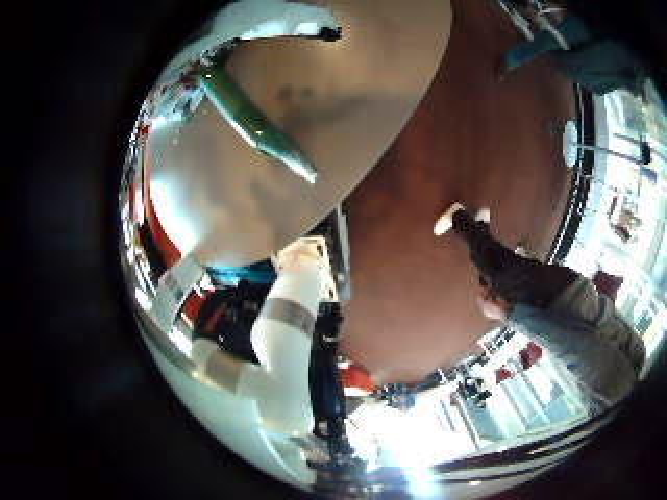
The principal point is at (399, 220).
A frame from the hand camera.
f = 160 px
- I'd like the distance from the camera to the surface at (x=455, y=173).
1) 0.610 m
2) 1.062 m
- 2)
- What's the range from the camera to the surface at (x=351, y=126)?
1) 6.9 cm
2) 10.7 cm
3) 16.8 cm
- 3)
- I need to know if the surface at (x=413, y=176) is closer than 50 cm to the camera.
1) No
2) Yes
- 1)
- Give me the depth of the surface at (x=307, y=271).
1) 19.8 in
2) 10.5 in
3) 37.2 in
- 2)
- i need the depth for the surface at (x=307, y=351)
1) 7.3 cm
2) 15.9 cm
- 2)
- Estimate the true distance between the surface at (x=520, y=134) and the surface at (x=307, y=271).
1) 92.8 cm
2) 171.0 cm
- 2)
